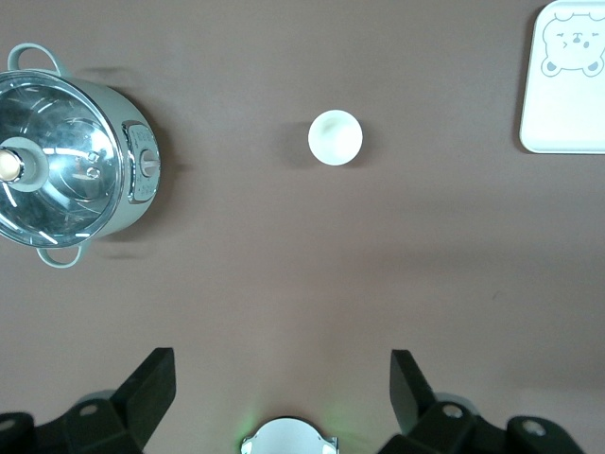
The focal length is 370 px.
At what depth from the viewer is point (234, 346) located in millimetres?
695

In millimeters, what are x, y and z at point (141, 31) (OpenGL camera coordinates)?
(-263, 320, -582)

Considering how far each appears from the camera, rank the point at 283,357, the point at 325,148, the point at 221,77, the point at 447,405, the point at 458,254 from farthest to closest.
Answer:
the point at 283,357, the point at 458,254, the point at 221,77, the point at 325,148, the point at 447,405

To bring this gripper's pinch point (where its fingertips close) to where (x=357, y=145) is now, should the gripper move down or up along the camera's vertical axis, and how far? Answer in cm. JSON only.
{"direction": "up", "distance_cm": 18.6}

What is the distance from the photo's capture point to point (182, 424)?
0.739m

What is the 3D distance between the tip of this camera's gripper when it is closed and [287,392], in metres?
0.602

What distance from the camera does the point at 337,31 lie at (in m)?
0.570

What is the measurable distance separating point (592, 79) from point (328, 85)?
0.408 meters

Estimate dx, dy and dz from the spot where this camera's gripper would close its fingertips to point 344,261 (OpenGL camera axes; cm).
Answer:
(7.9, 0.9, -48.5)

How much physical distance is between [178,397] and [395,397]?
707 mm

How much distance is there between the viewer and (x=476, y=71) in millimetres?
572

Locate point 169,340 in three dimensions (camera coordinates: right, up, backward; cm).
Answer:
(-26.0, -20.9, -69.9)

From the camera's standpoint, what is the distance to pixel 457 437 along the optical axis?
0.093 m

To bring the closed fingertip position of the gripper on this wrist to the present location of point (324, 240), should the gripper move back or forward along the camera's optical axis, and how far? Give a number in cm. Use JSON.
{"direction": "forward", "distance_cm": 47.8}

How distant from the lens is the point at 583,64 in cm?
56.0

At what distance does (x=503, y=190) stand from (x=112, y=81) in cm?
67.5

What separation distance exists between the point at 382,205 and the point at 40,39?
0.624 metres

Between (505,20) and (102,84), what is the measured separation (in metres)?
0.649

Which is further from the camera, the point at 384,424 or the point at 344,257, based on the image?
the point at 384,424

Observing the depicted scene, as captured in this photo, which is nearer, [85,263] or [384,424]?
[85,263]

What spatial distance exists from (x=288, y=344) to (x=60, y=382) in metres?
0.471

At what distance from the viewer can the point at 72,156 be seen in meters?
0.569

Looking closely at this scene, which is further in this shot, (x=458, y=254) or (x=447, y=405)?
(x=458, y=254)

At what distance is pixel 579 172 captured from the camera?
0.598 metres

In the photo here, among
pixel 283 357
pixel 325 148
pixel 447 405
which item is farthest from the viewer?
pixel 283 357

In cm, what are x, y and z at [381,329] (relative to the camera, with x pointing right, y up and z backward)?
(14.0, -18.1, -67.4)

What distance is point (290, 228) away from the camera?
64.1 centimetres
